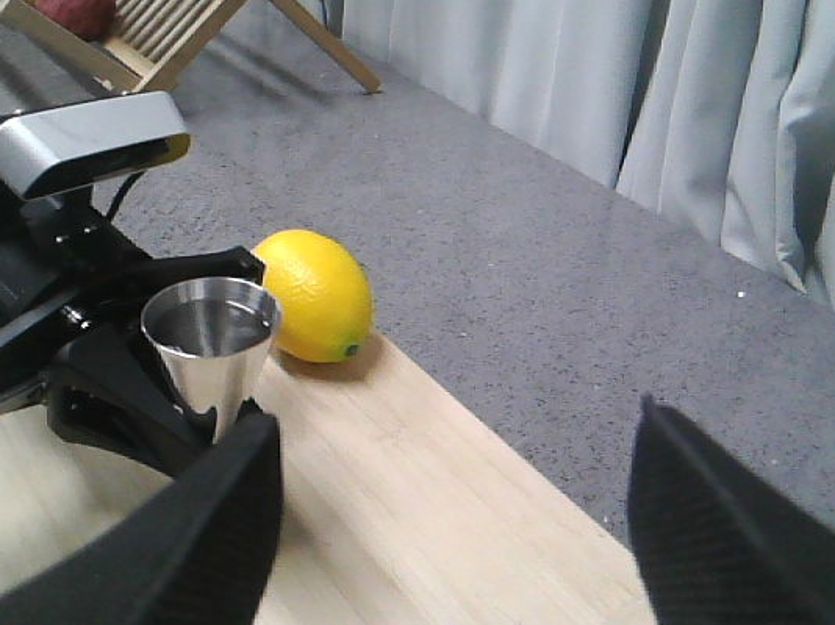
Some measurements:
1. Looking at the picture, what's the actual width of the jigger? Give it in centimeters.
~4.5 centimeters
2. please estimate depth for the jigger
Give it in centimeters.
~28.5 centimeters
